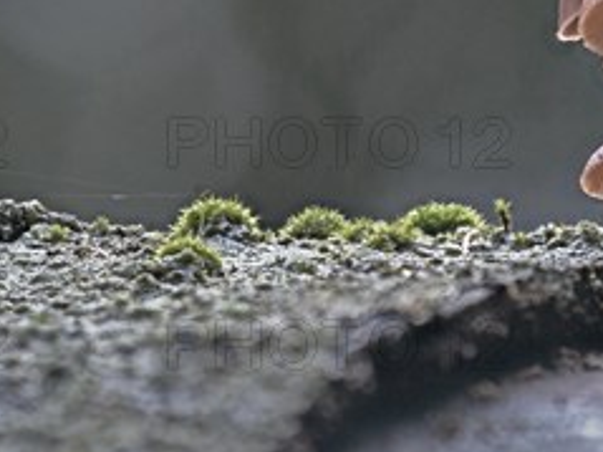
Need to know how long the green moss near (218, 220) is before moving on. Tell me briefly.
Probably 0.016 m.
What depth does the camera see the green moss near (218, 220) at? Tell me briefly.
0.463 m, roughly.
